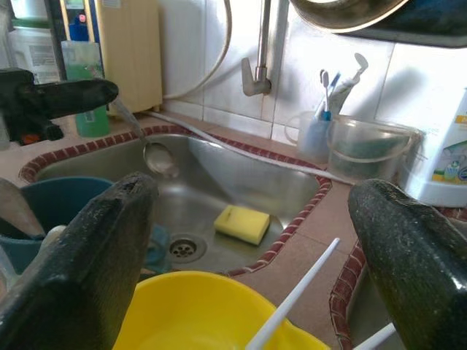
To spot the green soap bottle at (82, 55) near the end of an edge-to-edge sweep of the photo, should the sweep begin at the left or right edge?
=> Right.
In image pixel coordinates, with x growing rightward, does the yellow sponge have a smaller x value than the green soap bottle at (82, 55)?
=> No.
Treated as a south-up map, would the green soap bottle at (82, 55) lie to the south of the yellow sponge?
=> Yes.
